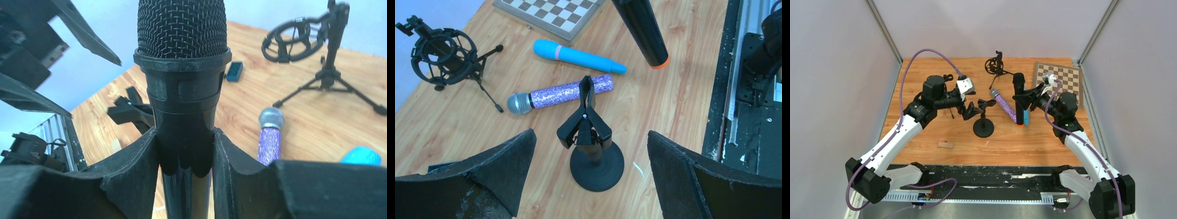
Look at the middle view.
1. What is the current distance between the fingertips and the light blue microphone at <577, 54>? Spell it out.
three hundred sixty-two millimetres
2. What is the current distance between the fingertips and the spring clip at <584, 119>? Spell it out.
forty-three millimetres
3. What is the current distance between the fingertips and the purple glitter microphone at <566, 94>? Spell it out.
two hundred ninety-seven millimetres
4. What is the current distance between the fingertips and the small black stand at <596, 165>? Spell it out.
two hundred fifty millimetres
